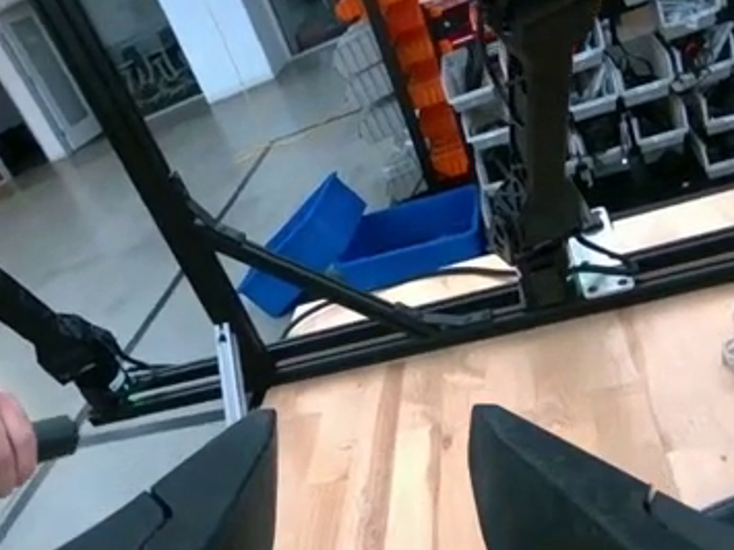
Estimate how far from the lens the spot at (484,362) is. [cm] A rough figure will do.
74 cm

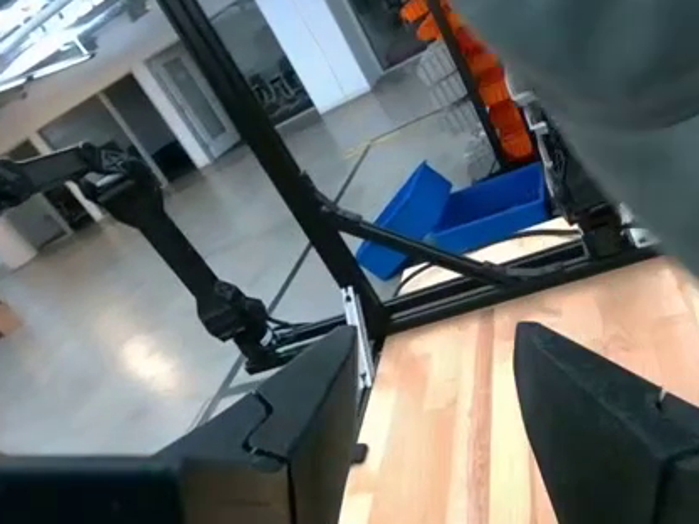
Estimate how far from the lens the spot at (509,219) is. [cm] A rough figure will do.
239 cm

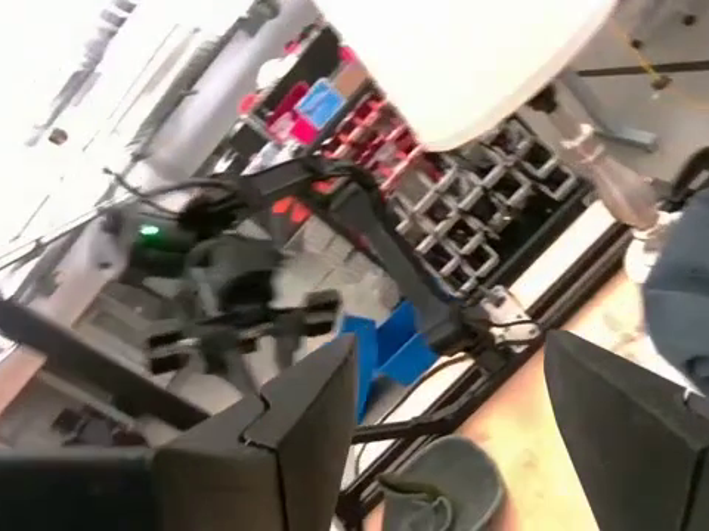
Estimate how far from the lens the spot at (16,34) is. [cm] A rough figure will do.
323 cm

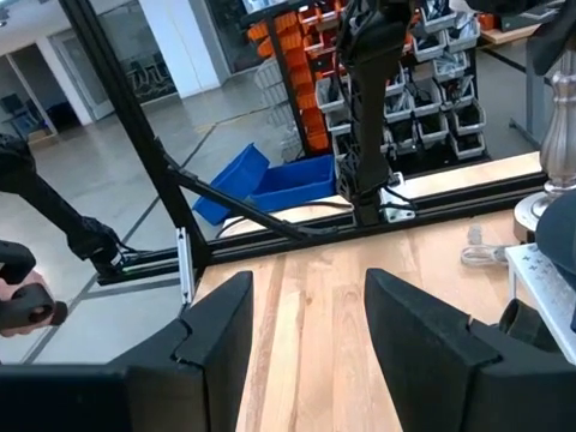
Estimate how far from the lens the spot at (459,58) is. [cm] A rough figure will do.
209 cm

